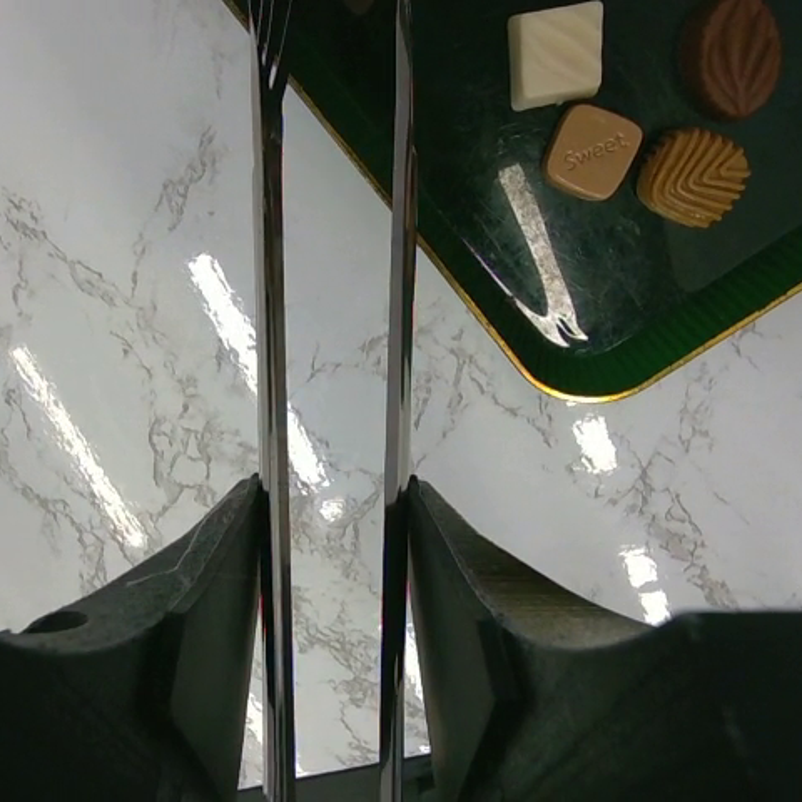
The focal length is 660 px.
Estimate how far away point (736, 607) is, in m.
0.276
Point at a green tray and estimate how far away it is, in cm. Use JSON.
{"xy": [598, 296], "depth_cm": 23.1}
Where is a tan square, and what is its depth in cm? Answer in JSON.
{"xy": [590, 154], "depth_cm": 20.4}
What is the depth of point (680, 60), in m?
0.197
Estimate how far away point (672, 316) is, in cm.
22.6
